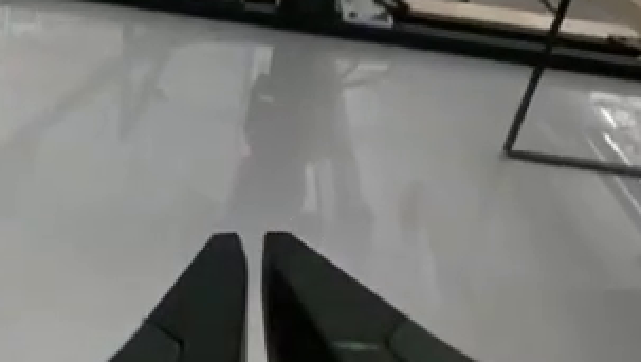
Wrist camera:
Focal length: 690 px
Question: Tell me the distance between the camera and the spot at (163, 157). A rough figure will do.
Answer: about 459 mm

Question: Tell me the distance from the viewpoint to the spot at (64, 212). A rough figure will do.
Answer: about 386 mm

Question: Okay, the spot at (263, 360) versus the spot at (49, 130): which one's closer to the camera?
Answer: the spot at (263, 360)

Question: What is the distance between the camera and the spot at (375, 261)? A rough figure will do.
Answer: about 410 mm

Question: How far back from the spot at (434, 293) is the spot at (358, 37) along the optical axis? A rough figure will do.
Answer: about 317 mm

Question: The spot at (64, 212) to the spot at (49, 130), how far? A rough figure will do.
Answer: about 100 mm

